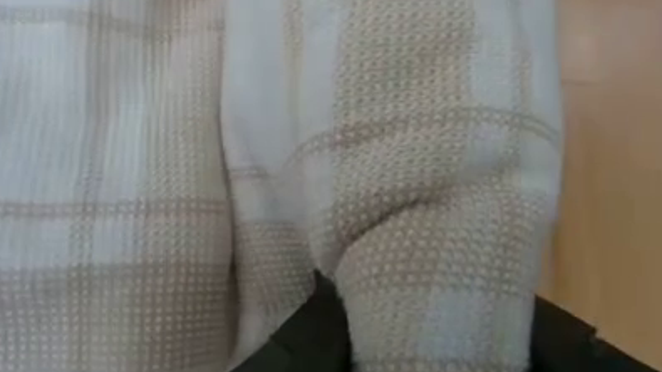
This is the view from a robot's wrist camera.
Which one is less deep in the scene, pixel <84, 61> or pixel <329, 272>?
Pixel <329, 272>

Tell me how far into the scene pixel <637, 222> sits, measured from the camera. No need to be exact.
About 16 cm

Depth reading at pixel <436, 299>? No need to be exact.
About 7 cm

Please tell me the depth of pixel <34, 227> as seen from the camera. No need to be exact.
About 11 cm

Pixel <413, 317> is less than 5 cm from camera, true? True or false?
False

Checking: how far is pixel <262, 233> from my camera right now? No need to be exact.
About 11 cm

If you stretched a string from pixel <34, 227> straight to pixel <413, 317>, how long would it be? No need to be exact.
About 8 cm

